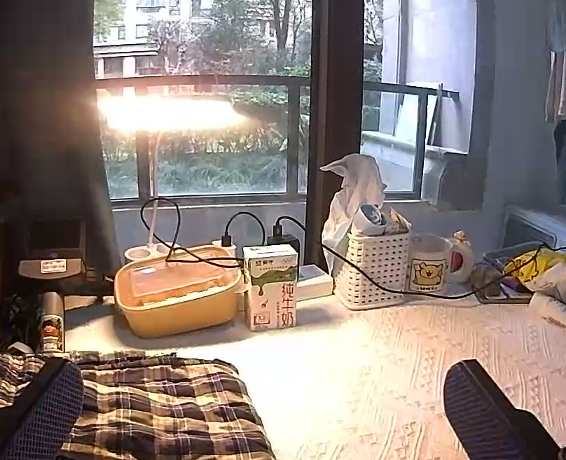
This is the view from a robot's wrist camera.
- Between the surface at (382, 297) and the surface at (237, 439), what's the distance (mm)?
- 360 millimetres
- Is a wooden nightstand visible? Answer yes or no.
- No
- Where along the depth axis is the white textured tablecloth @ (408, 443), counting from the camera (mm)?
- 360 millimetres
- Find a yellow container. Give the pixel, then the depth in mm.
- (177, 296), 518 millimetres
